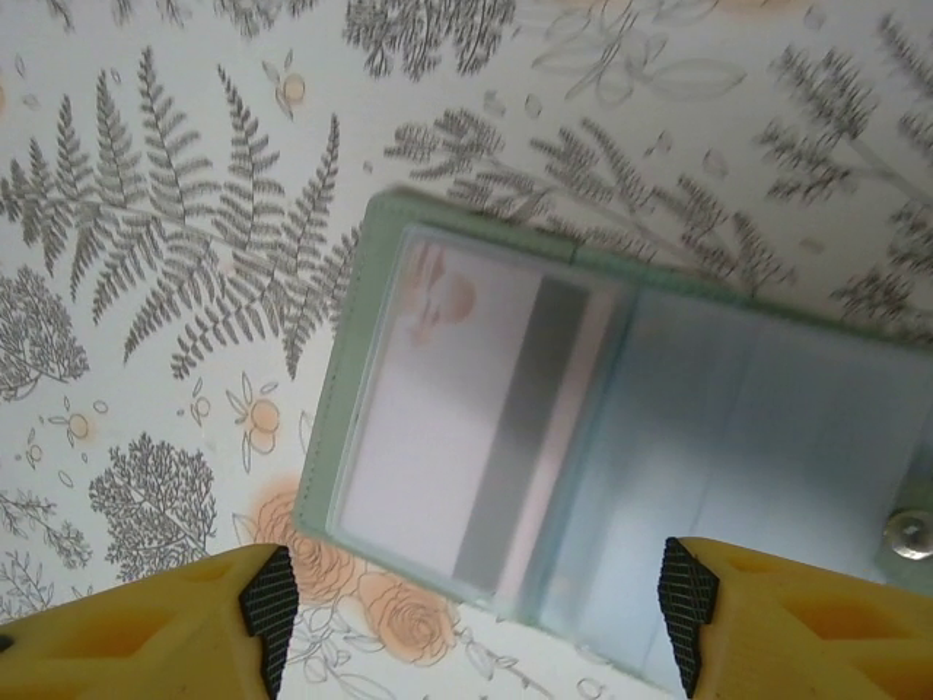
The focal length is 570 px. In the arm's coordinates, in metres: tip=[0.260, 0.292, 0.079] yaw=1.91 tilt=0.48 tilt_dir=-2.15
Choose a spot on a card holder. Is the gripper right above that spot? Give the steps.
Card holder: at (729, 438)
Spot straight below the gripper: (541, 471)
Error right in the image ≈ 0.045 m
Error up in the image ≈ 0.012 m
Image right, in the arm's axes = (cos(yaw), sin(yaw)) = (cos(1.91), sin(1.91)) = (-0.333, 0.943)
Image up, in the arm's axes = (-sin(yaw), cos(yaw)) = (-0.943, -0.333)
Move = error right · image right + error up · image up = 0.045 · (-0.333, 0.943) + 0.012 · (-0.943, -0.333) = (-0.026, 0.038) m
Goal = tip + move = (0.260, 0.292) + (-0.026, 0.038) = (0.234, 0.330) m
Length of the move = √((-0.026)² + 0.038²) = 0.046 m
Lined up (within 0.02 m)? 0.046 ≥ 0.02, so no
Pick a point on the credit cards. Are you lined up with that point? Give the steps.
Credit cards: at (452, 422)
Spot straight below the gripper: (541, 471)
Error right in the image ≈ -0.023 m
Error up in the image ≈ 0.012 m
Image right, in the arm's axes = (cos(yaw), sin(yaw)) = (cos(1.91), sin(1.91)) = (-0.333, 0.943)
Image up, in the arm's axes = (-sin(yaw), cos(yaw)) = (-0.943, -0.333)
Move = error right · image right + error up · image up = -0.023 · (-0.333, 0.943) + 0.012 · (-0.943, -0.333) = (-0.004, -0.026) m
Goal = tip + move = (0.260, 0.292) + (-0.004, -0.026) = (0.256, 0.266) m
Length of the move = √((-0.004)² + (-0.026)²) = 0.026 m
Lined up (within 0.02 m)? 0.026 ≥ 0.02, so no
